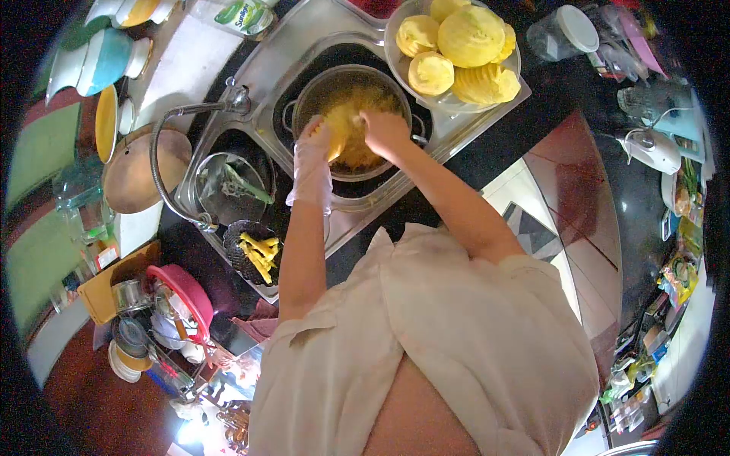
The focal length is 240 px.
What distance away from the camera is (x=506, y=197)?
1.196 metres

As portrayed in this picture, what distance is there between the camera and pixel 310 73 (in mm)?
403

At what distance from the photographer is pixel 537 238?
1.253 metres

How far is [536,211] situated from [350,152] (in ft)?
4.065

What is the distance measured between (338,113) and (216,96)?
313 mm

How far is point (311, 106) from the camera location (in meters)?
0.449

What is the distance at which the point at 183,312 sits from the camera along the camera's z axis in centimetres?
58.5

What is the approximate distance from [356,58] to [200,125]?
423 millimetres

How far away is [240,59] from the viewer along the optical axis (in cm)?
36.9

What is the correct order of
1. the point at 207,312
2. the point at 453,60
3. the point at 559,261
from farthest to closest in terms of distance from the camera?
the point at 559,261 → the point at 207,312 → the point at 453,60

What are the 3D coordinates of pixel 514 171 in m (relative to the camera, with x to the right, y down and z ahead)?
(0.874, -0.361, 1.127)

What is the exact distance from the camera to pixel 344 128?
0.454m

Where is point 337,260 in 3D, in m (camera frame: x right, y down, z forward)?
(-0.061, 0.064, 0.542)

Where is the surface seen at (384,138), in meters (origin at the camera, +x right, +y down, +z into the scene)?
(0.036, -0.164, 0.382)

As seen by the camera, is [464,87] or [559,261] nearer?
[464,87]

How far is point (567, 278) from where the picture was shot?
126.4 cm

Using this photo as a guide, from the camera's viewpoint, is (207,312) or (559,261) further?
(559,261)

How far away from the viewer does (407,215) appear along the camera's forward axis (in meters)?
0.481

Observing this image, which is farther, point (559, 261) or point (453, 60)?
point (559, 261)

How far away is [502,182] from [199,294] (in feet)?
5.266

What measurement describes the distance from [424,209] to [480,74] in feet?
0.953

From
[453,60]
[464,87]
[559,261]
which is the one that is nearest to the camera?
[453,60]

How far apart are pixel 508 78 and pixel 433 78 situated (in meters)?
0.108
